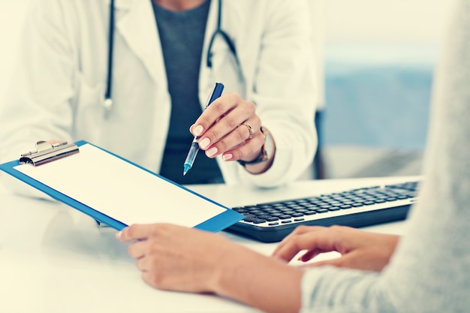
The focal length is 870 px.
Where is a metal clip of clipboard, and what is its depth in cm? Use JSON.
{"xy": [48, 152], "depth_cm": 110.7}
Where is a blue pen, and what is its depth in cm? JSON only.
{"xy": [196, 139], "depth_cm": 117.2}
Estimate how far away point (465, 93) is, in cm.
80.7
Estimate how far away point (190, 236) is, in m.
0.950
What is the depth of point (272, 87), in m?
1.542
